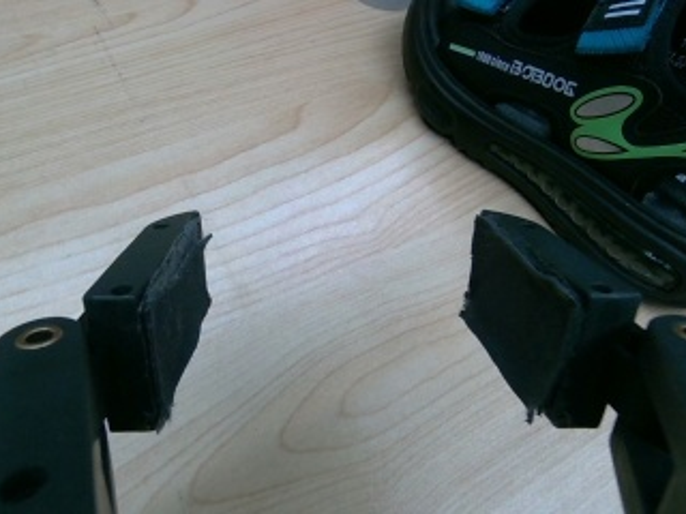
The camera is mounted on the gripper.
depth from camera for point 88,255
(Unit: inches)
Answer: 6.4 inches
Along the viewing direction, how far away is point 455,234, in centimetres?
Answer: 19.5 centimetres
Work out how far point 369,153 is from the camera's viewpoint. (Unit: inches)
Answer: 8.3 inches
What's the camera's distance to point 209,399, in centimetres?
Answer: 14.5 centimetres
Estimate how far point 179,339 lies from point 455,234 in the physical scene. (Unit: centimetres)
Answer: 13.4 centimetres
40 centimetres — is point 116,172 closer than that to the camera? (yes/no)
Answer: yes
